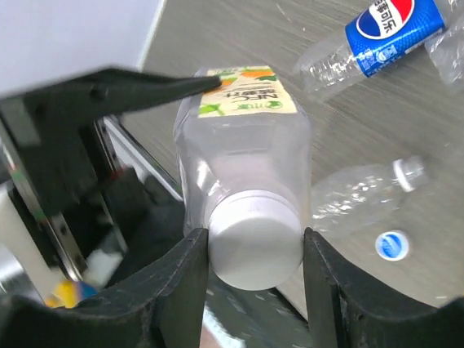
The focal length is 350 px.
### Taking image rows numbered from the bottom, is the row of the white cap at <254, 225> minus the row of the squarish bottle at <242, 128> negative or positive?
negative

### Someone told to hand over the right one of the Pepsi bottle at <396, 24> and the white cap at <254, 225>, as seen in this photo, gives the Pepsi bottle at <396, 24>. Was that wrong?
no

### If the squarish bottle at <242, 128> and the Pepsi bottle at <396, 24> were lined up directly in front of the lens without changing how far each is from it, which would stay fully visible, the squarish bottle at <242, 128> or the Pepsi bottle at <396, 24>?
the squarish bottle

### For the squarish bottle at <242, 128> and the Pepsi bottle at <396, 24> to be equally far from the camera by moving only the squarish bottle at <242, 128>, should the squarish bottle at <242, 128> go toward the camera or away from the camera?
away from the camera

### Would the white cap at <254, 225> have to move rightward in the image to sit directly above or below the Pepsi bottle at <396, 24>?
yes

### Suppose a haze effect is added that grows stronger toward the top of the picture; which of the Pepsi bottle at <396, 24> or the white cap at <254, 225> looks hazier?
the Pepsi bottle

